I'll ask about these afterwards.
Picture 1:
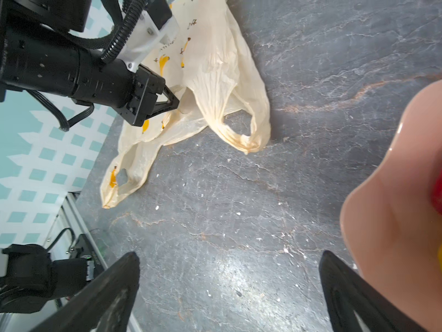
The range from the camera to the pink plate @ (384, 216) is 0.138 m.
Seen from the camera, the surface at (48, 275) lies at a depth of 0.353 m.
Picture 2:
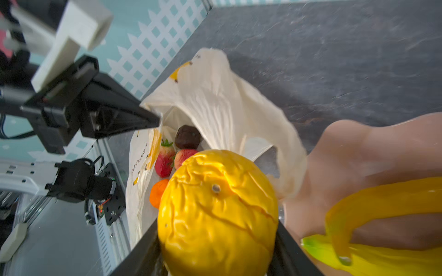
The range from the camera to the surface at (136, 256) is 0.067 m.
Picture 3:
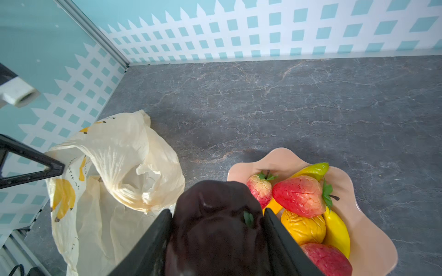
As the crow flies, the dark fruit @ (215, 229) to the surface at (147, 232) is 0.029 m.
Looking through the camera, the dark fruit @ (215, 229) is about 0.068 m away.
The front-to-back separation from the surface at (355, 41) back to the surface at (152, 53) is 0.261 m.
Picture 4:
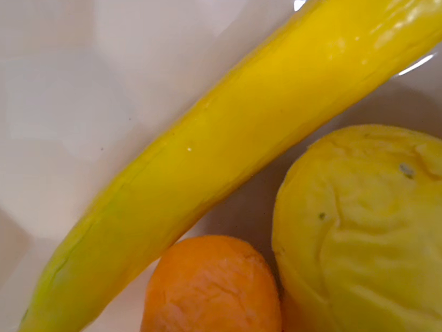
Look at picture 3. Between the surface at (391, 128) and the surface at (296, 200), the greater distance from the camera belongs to the surface at (391, 128).
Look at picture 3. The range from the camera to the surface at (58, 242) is 0.240 m.
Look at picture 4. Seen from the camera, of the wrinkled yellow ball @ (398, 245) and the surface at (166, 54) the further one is the surface at (166, 54).
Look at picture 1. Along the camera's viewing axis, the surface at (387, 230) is 0.139 m out.
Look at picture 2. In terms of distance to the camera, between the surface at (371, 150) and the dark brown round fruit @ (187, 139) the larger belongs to the dark brown round fruit @ (187, 139).
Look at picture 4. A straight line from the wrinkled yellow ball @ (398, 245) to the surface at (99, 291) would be 0.077 m long.
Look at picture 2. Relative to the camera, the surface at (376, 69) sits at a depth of 0.284 m.
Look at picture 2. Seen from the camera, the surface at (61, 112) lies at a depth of 0.144 m.
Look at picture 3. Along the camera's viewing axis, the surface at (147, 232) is 0.066 m out.
